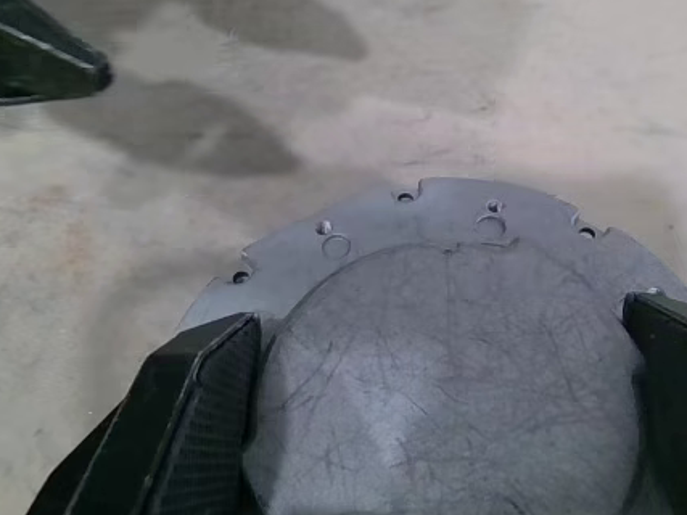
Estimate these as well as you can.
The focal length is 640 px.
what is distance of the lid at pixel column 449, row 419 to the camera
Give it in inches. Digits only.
3.4
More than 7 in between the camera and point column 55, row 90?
Nope
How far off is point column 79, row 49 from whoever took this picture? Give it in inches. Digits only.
3.6
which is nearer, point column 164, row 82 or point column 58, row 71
point column 58, row 71
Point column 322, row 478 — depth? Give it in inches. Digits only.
3.3
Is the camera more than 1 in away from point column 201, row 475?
Yep
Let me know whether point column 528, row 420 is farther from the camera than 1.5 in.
Yep
